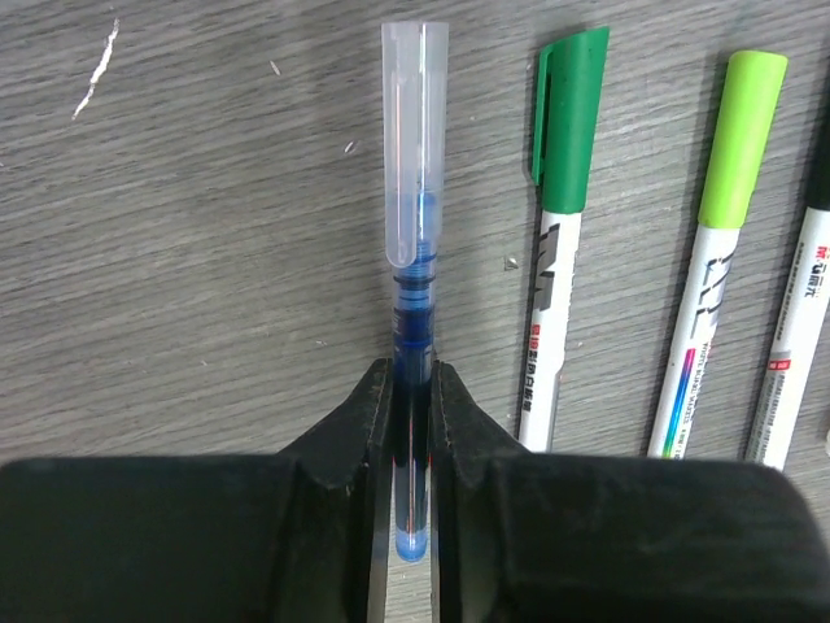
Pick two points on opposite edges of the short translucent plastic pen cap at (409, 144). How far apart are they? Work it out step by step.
Physical size ~ 1.1 cm
Endpoints: (384, 144), (442, 144)
Size in pixels = 442 - 384 = 58 px
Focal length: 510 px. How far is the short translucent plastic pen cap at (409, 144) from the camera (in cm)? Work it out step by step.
Depth = focal length * physical size / size in pixels = 510 * 1.1 / 58 = 9.7 cm
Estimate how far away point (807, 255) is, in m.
0.138
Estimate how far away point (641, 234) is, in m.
0.141
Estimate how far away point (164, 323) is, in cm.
14.6
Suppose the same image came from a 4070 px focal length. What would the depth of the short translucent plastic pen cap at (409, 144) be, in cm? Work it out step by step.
Depth = focal length * physical size / size in pixels = 4070 * 1.1 / 58 = 77.2 cm
